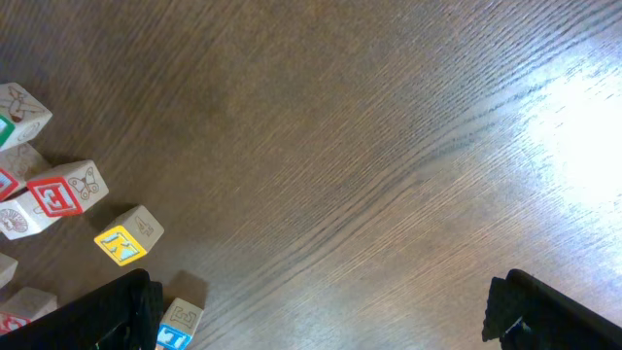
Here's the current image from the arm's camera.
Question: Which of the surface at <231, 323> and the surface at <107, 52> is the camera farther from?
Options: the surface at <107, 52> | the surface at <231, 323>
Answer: the surface at <231, 323>

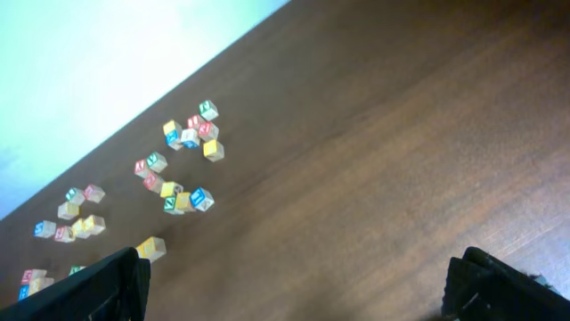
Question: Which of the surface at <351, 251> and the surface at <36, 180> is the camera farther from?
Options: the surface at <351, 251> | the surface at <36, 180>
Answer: the surface at <36, 180>

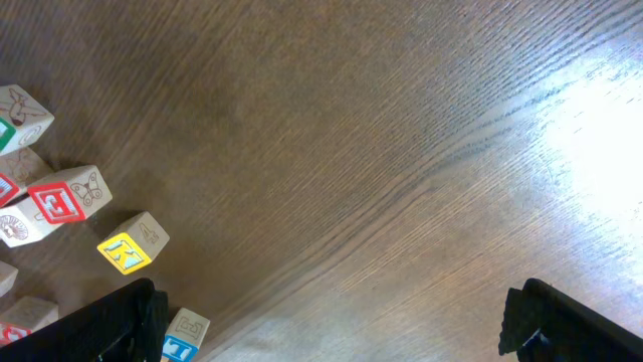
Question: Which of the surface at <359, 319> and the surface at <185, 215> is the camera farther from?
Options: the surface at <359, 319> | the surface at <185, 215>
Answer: the surface at <359, 319>

